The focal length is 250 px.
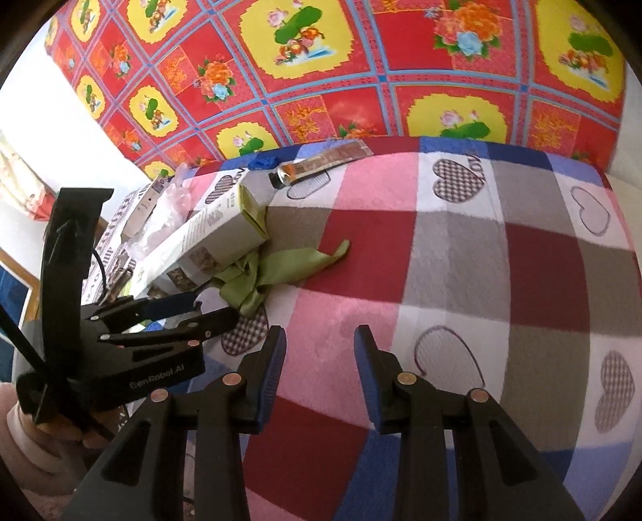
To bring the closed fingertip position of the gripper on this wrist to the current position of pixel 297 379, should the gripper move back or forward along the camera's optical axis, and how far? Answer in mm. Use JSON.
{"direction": "forward", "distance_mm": 20}

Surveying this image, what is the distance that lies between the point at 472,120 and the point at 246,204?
0.796 feet

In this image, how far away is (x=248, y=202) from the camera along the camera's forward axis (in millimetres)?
203

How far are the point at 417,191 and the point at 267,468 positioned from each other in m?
0.239

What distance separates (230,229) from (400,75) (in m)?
0.218

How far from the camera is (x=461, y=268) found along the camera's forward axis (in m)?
0.144

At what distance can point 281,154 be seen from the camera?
0.300 m

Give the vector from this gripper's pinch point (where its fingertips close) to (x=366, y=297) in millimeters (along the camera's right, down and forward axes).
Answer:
(29, -18, 32)

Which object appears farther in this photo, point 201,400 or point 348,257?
point 348,257

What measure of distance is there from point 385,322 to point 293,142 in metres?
0.273

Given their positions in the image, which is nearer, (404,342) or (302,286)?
(404,342)

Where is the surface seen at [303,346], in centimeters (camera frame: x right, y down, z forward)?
(-1.2, 5.2, 16.0)

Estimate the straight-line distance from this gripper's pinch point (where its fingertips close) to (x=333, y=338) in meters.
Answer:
0.028

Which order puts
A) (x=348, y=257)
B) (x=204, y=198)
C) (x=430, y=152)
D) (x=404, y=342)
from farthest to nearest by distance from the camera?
(x=204, y=198) → (x=430, y=152) → (x=348, y=257) → (x=404, y=342)

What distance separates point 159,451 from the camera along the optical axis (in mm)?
41

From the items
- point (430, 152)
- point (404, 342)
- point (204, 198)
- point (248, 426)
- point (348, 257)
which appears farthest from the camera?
point (204, 198)

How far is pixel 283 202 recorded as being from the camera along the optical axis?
24.5cm

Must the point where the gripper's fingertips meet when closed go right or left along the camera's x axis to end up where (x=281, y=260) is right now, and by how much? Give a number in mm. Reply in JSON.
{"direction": "left", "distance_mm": 31}

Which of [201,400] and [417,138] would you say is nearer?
[201,400]

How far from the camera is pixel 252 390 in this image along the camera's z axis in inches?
2.90

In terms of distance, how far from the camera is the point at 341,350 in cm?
15.0

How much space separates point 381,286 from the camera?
0.529ft

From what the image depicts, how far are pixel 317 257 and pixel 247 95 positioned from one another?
0.243 meters

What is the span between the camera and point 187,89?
24.3 cm

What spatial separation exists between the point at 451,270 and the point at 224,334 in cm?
17.9

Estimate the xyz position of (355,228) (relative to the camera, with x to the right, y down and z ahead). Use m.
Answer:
(0.027, -0.033, 0.195)

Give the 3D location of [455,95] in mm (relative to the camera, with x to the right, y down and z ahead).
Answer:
(132, -172, 172)
